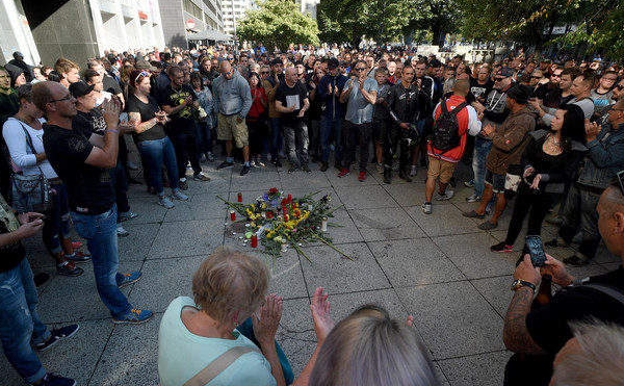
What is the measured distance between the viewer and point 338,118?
22.9 feet

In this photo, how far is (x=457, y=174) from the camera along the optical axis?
7.13m

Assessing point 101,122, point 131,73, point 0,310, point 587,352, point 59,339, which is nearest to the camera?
point 587,352

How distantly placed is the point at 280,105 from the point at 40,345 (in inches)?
206

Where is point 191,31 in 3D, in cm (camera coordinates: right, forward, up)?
(-1727, 4590, 2315)

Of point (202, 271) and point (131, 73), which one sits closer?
point (202, 271)

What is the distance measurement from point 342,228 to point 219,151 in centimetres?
500

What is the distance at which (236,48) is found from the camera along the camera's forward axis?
1544 inches

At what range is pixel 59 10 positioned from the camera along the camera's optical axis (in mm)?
12292

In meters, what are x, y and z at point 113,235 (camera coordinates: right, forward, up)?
(-1.84, 2.97, -0.40)

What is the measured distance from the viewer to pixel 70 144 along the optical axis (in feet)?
8.13

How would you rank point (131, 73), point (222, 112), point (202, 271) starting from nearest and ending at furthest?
point (202, 271) < point (131, 73) < point (222, 112)

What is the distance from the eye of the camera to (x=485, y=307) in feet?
11.2

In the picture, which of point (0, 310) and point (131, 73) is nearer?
point (0, 310)

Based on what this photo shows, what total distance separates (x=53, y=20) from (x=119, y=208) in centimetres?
1205

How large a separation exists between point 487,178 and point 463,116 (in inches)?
42.8

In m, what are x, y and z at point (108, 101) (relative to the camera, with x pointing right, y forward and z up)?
(-1.73, 2.72, 0.78)

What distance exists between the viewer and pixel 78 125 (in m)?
3.60

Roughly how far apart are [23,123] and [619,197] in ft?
16.0

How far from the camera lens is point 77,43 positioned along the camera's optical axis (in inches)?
496

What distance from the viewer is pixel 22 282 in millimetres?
2475

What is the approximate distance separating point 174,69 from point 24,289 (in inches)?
167

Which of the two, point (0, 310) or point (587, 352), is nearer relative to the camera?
point (587, 352)
